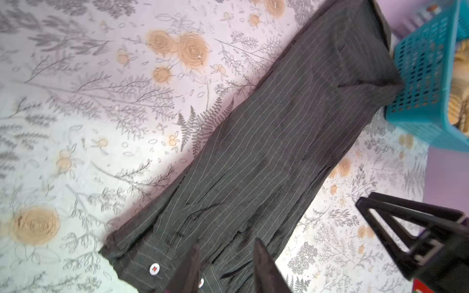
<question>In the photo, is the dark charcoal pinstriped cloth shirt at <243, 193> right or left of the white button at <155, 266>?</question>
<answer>right</answer>
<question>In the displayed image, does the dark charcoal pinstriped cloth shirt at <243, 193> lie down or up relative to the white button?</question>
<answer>up</answer>
